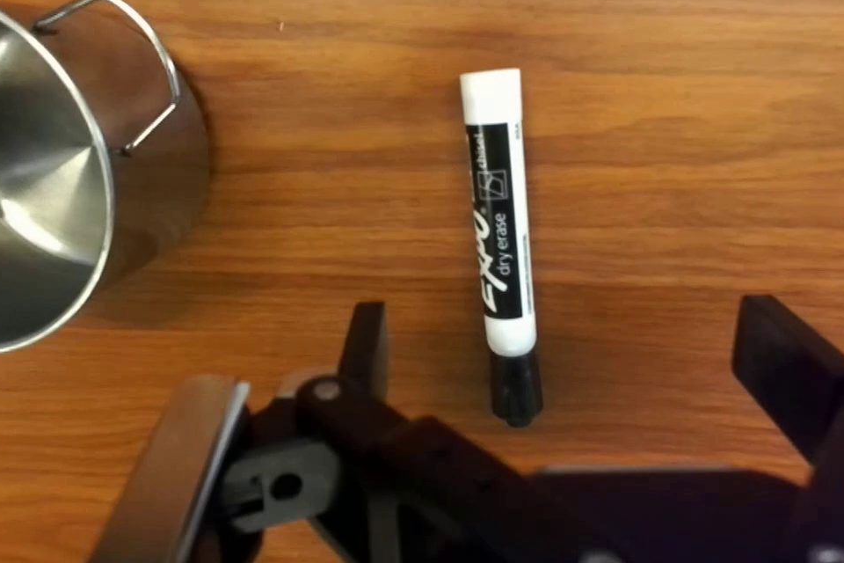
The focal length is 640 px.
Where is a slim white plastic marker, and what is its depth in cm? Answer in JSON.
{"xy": [504, 233], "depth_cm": 21.9}
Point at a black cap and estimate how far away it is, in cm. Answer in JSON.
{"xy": [516, 387], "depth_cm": 24.0}
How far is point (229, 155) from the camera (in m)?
0.235
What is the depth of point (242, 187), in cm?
23.7
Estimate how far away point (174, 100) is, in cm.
19.9
